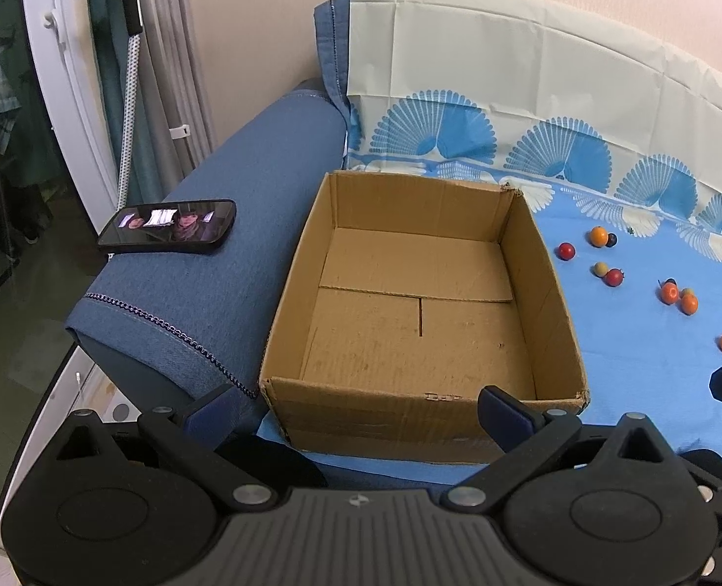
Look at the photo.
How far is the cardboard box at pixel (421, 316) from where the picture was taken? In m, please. 0.462m or so.
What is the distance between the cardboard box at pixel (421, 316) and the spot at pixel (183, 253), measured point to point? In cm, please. About 29.3cm, straight-line.
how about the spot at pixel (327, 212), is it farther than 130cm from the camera No
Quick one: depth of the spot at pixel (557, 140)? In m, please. The depth is 0.668m.
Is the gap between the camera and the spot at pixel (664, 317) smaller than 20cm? No
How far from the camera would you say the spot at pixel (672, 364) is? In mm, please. 409mm.
